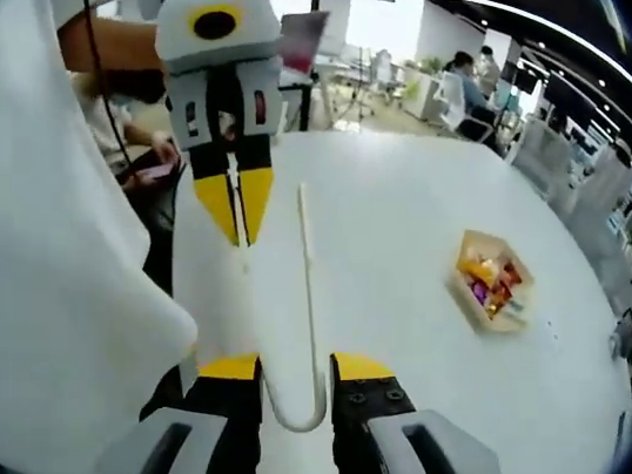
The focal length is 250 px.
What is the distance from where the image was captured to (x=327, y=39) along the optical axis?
11.053 ft

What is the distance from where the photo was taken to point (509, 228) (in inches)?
19.07

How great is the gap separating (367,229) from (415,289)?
0.409 ft

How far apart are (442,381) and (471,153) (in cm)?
84.5

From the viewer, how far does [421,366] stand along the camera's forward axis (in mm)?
255

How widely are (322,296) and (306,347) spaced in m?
0.071

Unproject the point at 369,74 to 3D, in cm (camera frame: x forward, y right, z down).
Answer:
(268.5, 73.0, -210.3)

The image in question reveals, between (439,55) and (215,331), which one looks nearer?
(215,331)

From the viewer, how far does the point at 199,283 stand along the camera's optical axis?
0.954 feet

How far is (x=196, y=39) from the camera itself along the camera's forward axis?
0.310 ft

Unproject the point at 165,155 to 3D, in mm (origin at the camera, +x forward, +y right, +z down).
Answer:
(824, -596, -330)

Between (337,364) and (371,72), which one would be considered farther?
(371,72)

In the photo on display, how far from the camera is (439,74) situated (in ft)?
9.635

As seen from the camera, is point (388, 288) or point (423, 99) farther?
point (423, 99)

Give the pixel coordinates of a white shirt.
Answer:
[24,241]

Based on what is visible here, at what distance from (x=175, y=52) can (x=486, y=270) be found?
0.447m

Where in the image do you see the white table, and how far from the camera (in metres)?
(411, 207), 0.460 metres

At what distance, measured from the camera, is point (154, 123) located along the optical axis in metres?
2.359

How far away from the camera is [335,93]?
3.375 metres
